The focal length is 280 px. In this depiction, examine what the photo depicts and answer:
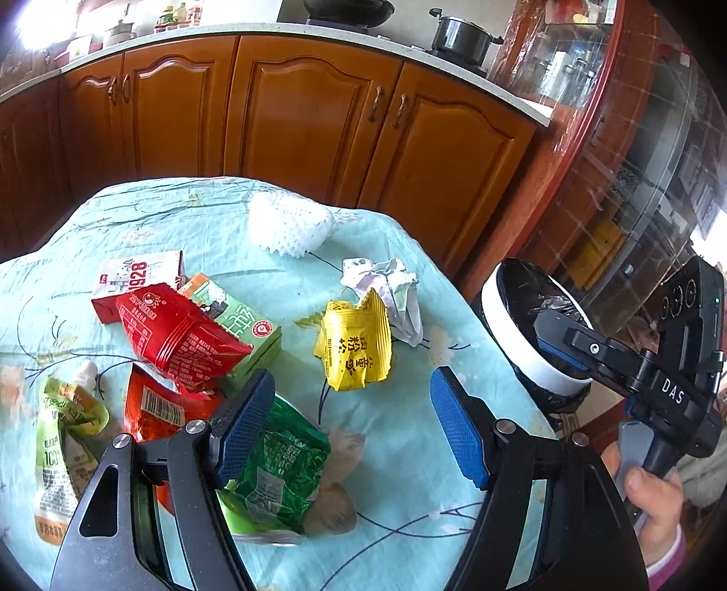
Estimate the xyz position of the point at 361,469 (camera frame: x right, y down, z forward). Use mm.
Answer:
(8, 110, 157)

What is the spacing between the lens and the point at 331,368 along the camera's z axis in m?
0.171

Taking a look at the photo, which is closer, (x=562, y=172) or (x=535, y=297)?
(x=535, y=297)

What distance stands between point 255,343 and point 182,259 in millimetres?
109

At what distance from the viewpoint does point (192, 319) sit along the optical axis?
13.3cm

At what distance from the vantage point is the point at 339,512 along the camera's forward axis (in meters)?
0.134

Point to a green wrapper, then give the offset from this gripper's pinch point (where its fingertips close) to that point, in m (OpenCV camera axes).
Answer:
(277,478), offset (-0.037, 0.057, -0.011)

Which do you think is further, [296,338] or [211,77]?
[211,77]

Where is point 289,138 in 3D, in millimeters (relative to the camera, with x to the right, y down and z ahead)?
(-173, -457, 696)

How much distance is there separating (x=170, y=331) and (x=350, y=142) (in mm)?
746

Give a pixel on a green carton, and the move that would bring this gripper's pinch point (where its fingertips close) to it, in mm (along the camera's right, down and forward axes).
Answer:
(241,325), offset (-72, -17, 46)

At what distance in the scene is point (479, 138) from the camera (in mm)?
657

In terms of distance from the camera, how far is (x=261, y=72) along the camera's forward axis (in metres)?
0.543

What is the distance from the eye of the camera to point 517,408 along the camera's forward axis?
21.2cm

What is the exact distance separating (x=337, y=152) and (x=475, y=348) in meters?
0.684

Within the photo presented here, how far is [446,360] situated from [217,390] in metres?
0.187

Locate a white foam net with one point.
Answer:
[289,225]

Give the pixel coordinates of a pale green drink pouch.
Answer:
(64, 450)

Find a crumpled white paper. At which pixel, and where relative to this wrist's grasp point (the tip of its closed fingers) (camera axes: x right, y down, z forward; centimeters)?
[391, 291], offset (3.1, -4.0, 7.6)

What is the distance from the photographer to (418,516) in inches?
5.44

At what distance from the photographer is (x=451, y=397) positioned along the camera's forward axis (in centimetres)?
9.2

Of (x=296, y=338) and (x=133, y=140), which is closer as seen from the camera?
(x=296, y=338)

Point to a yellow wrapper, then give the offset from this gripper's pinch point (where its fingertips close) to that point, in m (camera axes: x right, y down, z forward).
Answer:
[355,348], offset (0.004, -0.004, 0.040)
